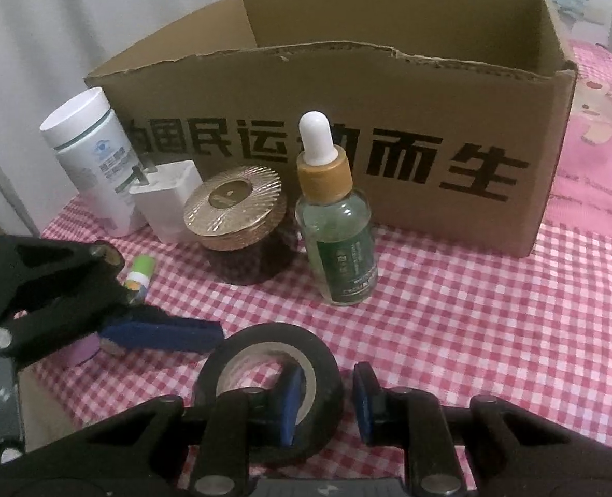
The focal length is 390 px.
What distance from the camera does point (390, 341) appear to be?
0.162 meters

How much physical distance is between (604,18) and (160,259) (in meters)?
1.742

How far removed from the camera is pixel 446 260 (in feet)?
0.606

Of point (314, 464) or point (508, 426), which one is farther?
point (314, 464)

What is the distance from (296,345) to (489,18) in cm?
27.3

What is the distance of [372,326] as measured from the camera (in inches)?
6.73

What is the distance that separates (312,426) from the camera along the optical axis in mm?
131

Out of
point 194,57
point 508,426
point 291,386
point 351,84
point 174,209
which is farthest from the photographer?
point 174,209

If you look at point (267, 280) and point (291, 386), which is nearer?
point (291, 386)

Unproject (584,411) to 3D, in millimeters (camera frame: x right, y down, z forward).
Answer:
(114, 65, 118)

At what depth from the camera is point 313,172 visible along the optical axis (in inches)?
5.50

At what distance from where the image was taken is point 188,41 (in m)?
0.314

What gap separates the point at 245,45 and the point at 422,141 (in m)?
0.302

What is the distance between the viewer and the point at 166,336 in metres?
0.153

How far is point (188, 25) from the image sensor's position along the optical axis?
0.309m

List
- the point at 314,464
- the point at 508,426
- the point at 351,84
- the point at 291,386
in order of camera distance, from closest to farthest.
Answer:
the point at 508,426, the point at 291,386, the point at 314,464, the point at 351,84

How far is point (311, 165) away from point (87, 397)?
17.6 centimetres

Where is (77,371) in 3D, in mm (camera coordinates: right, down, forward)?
(-141, 72, 198)

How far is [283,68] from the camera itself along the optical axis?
0.530 feet

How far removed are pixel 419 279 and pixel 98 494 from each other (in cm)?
16.4

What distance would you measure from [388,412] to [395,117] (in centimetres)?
11.6

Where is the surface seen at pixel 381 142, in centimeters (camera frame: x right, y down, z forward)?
(3.3, -4.8, 16.8)

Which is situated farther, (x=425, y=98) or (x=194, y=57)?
(x=194, y=57)
